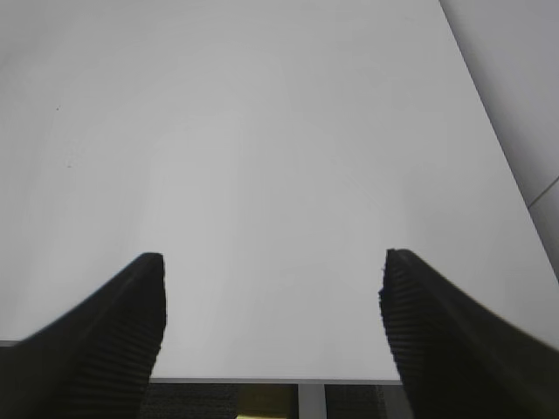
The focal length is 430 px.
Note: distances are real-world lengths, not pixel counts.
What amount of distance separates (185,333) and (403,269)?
27.4 centimetres

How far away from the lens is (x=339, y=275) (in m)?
0.384

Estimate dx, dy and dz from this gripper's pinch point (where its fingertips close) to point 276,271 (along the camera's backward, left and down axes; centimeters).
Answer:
(-25.7, 0.3, 4.4)

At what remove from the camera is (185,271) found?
0.369 metres

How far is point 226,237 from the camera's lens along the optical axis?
1.287 feet

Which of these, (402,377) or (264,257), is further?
(264,257)

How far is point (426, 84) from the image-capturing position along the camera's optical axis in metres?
0.556

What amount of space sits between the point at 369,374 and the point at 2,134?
41.1 cm

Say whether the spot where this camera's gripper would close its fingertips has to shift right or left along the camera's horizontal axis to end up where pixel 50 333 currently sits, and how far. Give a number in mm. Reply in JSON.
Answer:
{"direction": "left", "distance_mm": 41}

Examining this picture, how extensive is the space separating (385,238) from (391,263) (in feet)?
1.016

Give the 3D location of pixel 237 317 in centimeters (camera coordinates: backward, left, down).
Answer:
(-35.2, 3.6, 10.2)

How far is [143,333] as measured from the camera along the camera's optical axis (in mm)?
102

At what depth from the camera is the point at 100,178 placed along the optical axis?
1.353 ft

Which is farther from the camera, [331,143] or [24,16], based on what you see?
[24,16]

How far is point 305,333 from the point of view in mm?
351

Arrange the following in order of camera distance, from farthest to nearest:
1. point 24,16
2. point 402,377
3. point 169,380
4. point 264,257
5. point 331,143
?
point 24,16 → point 331,143 → point 264,257 → point 169,380 → point 402,377

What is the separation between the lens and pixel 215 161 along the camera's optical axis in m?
0.441

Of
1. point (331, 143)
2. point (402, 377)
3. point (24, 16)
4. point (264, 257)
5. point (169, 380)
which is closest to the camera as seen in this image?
point (402, 377)

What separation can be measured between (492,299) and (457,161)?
16.1 cm

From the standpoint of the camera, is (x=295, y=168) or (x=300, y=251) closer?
(x=300, y=251)

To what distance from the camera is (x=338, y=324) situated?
0.359 metres

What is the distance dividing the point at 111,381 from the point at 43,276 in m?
0.313

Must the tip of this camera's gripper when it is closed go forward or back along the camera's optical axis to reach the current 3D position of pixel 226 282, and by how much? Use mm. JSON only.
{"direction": "forward", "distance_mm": 246}

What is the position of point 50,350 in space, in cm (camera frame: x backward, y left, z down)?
(-7.4, 3.9, 2.7)

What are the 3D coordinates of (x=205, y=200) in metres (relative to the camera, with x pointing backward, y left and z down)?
(-0.412, 0.073, 0.007)

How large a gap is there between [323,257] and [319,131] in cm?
15.9

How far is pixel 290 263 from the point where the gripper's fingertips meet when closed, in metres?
0.267
